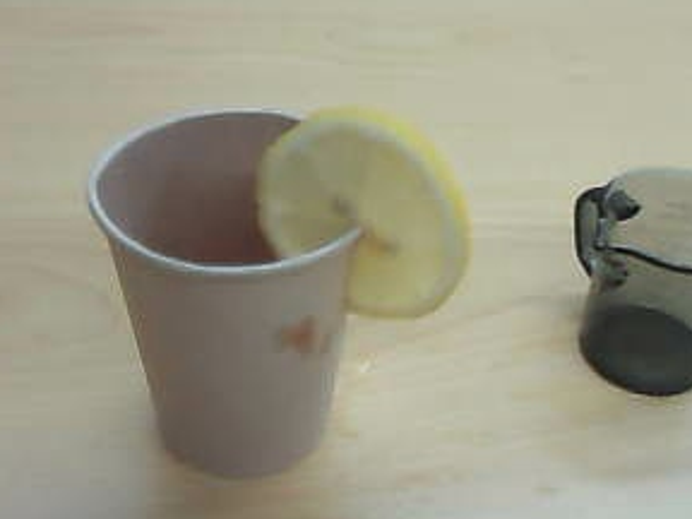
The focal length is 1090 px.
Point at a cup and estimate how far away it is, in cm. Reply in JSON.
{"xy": [236, 325], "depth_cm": 28.2}
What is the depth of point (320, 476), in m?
0.339
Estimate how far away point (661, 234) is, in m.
0.391
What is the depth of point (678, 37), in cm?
60.1
